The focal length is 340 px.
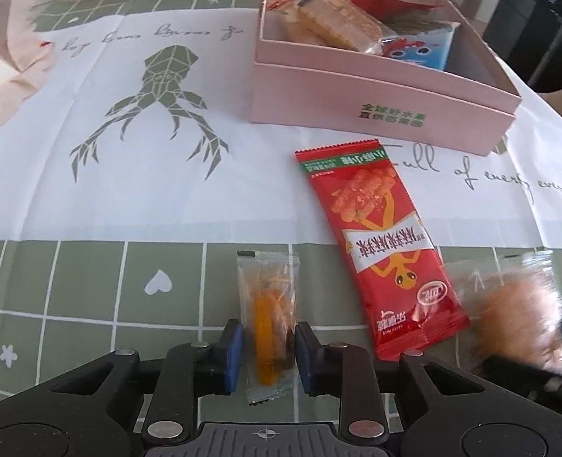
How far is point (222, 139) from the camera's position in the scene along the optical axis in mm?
227

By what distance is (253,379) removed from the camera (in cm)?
13.6

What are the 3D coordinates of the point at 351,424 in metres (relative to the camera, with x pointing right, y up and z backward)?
(0.015, -0.040, -0.060)

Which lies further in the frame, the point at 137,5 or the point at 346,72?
the point at 137,5

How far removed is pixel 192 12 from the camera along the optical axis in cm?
32.3

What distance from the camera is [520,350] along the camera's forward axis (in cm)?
13.1

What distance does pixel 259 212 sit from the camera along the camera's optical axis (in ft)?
0.661

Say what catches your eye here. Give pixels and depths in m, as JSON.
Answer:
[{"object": "pink box", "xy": [378, 97], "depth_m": 0.209}, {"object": "red snack packet", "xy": [378, 244], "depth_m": 0.188}, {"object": "white printed panel", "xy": [127, 128], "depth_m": 0.226}, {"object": "orange snack", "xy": [268, 325], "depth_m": 0.141}]

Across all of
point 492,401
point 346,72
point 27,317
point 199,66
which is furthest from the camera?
point 199,66

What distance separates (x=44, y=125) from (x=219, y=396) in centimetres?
25.1

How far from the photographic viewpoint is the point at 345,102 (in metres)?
0.214

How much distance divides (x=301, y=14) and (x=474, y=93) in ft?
0.469

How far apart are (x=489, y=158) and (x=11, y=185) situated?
385 mm

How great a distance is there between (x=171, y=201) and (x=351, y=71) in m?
0.137

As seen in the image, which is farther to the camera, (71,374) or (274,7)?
(274,7)

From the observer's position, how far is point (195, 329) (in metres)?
0.165

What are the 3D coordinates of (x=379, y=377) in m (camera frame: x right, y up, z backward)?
(0.029, -0.043, -0.090)

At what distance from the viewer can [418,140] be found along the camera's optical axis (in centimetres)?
24.1
